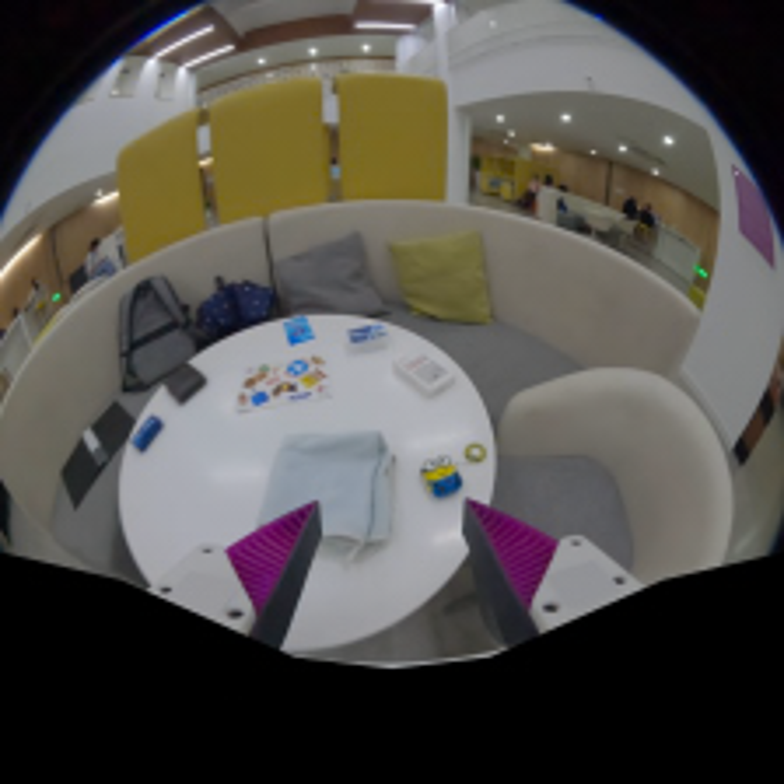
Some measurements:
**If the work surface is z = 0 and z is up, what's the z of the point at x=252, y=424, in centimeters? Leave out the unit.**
0.0

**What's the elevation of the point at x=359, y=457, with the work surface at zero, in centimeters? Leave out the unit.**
1.6

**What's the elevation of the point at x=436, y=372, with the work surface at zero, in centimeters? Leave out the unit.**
2.5

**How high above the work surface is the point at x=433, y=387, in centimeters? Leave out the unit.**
2.3

